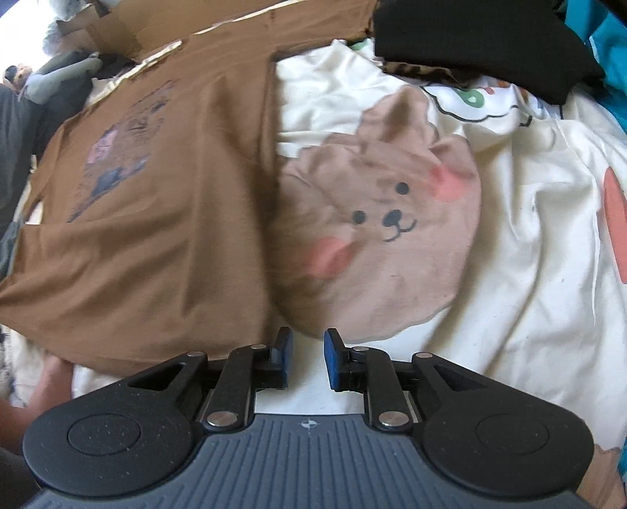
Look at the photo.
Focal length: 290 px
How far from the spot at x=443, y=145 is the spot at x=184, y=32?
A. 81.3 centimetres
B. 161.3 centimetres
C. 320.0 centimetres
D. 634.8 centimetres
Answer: A. 81.3 centimetres
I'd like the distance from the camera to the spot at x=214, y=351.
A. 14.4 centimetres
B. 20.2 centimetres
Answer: B. 20.2 centimetres
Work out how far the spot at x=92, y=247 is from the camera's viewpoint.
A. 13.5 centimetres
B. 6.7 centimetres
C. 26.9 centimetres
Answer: C. 26.9 centimetres
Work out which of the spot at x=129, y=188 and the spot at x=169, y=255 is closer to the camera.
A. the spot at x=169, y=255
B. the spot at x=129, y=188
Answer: A. the spot at x=169, y=255
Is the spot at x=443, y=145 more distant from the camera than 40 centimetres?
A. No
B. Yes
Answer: A. No
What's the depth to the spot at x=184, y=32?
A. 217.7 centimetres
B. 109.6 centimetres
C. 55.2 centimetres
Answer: C. 55.2 centimetres
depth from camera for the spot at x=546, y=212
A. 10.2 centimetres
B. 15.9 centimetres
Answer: B. 15.9 centimetres
